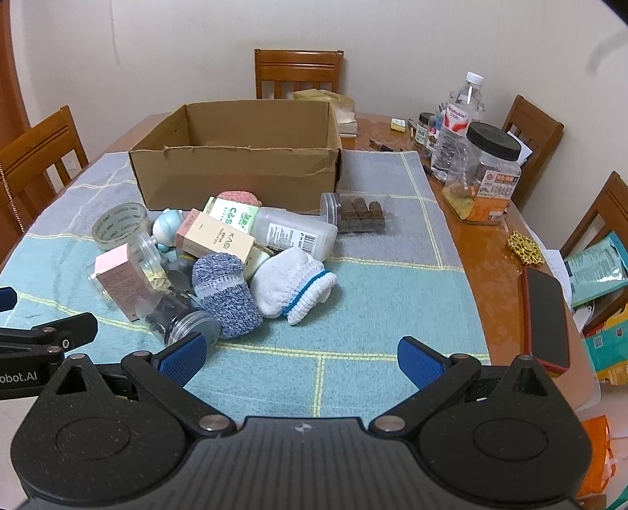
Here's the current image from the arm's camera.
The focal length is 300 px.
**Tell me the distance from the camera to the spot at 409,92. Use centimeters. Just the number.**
118.3

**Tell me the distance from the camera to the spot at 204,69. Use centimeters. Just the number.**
112.7

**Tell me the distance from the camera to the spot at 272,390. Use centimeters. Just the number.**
23.7

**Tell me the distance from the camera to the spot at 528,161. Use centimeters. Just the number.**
99.0

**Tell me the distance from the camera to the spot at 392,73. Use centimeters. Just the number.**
112.8

